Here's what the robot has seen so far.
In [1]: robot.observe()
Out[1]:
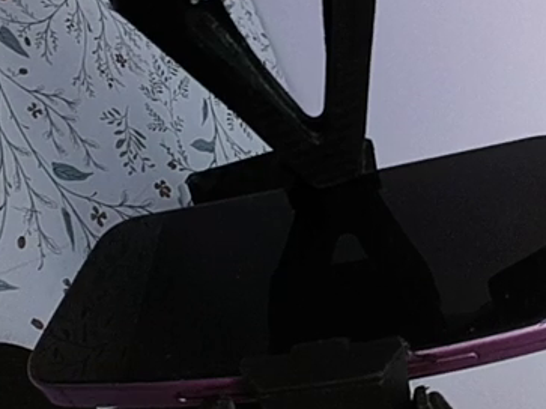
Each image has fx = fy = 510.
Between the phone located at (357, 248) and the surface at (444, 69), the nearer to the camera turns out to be the phone located at (357, 248).
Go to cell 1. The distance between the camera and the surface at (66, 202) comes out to 325 millimetres.
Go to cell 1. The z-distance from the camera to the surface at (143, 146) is 416 millimetres.
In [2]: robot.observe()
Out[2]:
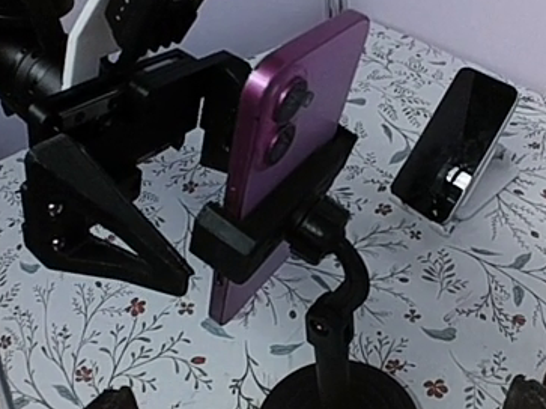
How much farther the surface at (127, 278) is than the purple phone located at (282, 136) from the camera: 40 millimetres.
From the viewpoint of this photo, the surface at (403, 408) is 324 millimetres away.
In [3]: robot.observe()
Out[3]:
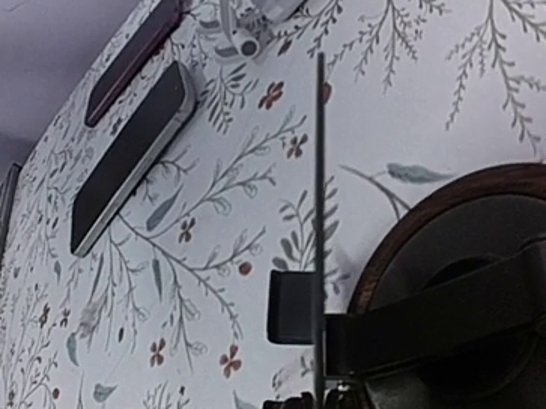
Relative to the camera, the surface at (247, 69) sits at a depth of 281 millimetres.
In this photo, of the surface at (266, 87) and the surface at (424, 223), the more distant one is the surface at (266, 87).
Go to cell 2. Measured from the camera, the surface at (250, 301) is 426 millimetres away.
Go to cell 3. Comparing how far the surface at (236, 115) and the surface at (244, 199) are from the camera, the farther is the surface at (236, 115).
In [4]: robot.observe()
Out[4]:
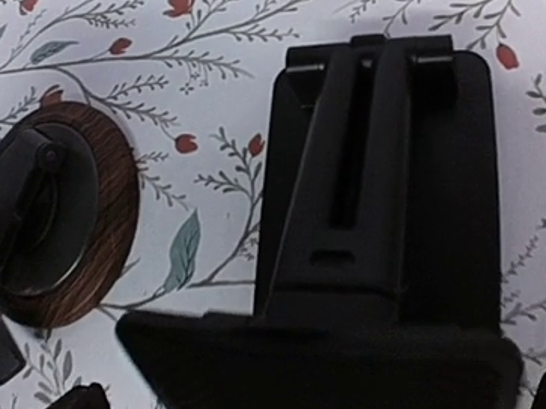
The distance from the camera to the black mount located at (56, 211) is 183 millimetres.
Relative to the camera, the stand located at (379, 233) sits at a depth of 91 millimetres.
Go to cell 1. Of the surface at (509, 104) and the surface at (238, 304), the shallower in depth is the surface at (238, 304).
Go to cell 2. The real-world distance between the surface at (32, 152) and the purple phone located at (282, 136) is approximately 99 millimetres.
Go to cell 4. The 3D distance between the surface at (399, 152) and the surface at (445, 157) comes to 42 millimetres.
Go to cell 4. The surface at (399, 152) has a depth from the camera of 107 millimetres.
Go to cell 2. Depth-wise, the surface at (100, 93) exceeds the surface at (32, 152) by 43 millimetres.
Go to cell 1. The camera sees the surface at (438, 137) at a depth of 624 millimetres.
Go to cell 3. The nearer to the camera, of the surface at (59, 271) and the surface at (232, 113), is the surface at (232, 113).
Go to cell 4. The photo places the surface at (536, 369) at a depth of 126 millimetres.
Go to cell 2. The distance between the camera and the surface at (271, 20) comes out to 860 millimetres.
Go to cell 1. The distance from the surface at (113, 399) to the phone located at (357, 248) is 66 millimetres.
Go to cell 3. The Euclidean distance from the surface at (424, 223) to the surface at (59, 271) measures 317 millimetres.
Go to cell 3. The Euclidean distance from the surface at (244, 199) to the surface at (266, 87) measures 64 millimetres.
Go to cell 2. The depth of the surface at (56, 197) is 196 millimetres.
